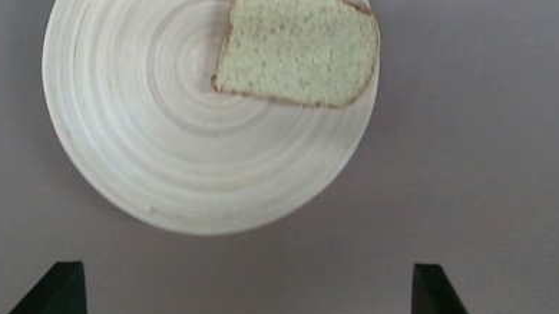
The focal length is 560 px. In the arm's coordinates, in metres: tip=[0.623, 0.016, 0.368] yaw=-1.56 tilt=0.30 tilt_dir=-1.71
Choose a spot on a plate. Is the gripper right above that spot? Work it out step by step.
Plate: at (188, 158)
Going straight down, the gripper lands at: (155, 105)
Gap right in the image ≈ 0.028 m
Gap up in the image ≈ -0.053 m
Image right, in the arm's axes = (cos(yaw), sin(yaw)) = (cos(-1.56), sin(-1.56)) = (0.011, -1.000)
Image up, in the arm's axes = (-sin(yaw), cos(yaw)) = (1.000, 0.011)
Move = gap right · image right + gap up · image up = 0.028 · (0.011, -1.000) + (-0.053) · (1.000, 0.011) = (-0.053, -0.029) m
Target = tip + move = (0.623, 0.016) + (-0.053, -0.029) = (0.570, -0.013) m
Distance to move = √((-0.053)² + (-0.029)²) = 0.060 m
Lined up (within 0.02 m)? 0.060 ≥ 0.02, so no
